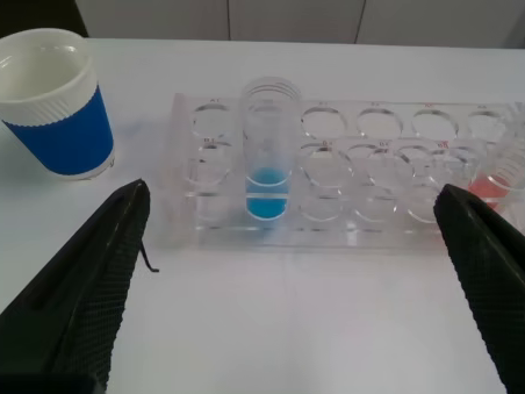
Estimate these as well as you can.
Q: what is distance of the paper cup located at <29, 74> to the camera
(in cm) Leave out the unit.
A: 25.1
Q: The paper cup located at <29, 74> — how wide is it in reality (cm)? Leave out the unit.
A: 7.1
